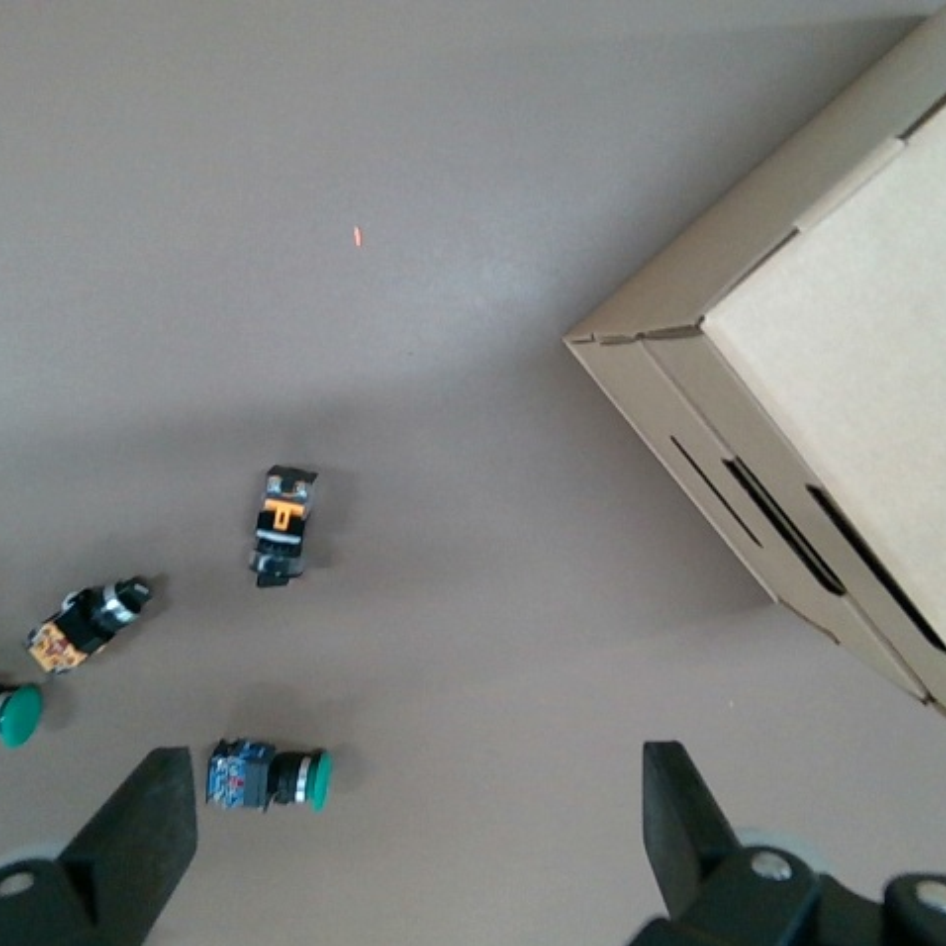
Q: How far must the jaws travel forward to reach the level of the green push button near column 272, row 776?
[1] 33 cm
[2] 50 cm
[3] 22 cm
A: 1
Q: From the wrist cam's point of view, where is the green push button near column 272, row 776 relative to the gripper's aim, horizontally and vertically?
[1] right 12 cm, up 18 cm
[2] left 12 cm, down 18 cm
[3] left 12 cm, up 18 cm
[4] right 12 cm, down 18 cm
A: 2
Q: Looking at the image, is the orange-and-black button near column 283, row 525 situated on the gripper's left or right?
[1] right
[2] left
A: 2
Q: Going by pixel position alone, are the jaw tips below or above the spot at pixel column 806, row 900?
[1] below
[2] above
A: 2
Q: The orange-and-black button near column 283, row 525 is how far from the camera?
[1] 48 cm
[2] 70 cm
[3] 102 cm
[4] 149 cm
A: 1
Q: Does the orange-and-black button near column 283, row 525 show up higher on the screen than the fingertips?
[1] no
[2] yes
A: 2
